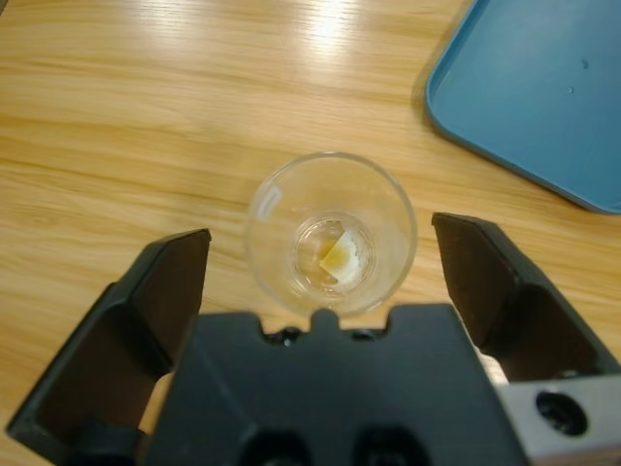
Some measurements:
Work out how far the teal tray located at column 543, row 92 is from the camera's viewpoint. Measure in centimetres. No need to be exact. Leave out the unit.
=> 20
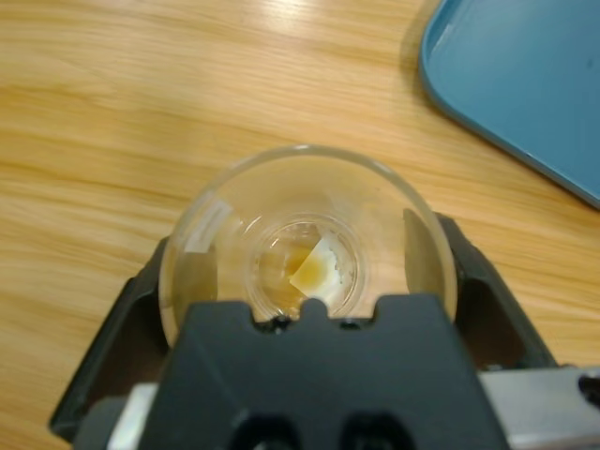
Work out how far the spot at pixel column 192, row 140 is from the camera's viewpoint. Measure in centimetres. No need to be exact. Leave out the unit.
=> 15
